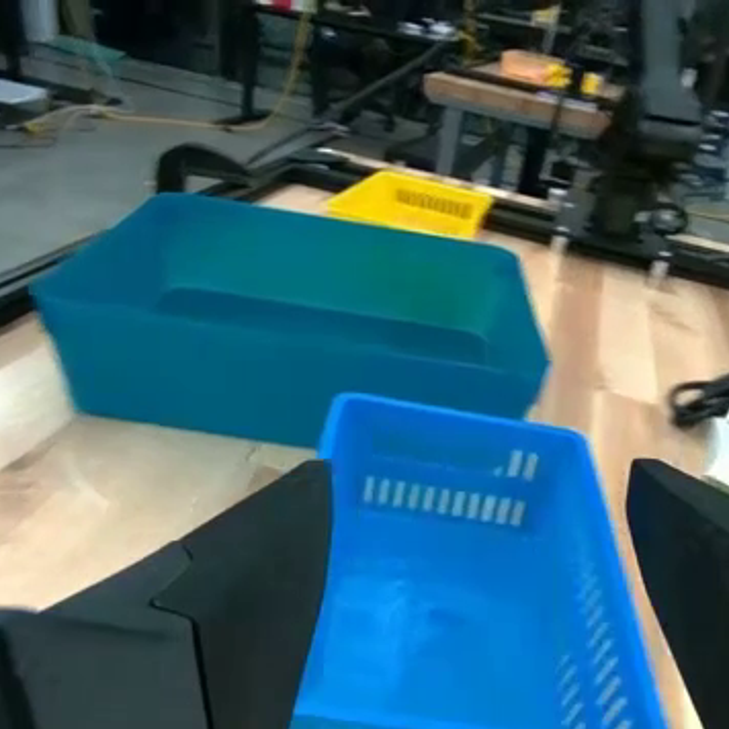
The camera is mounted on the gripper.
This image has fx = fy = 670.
1. What's the along-axis gap between the gripper tips and the blue basket at (478, 635)?
11.6 centimeters
2. In the gripper's own coordinates, how far up or down is the blue basket at (478, 635) from its approach axis?
13.1 centimeters down
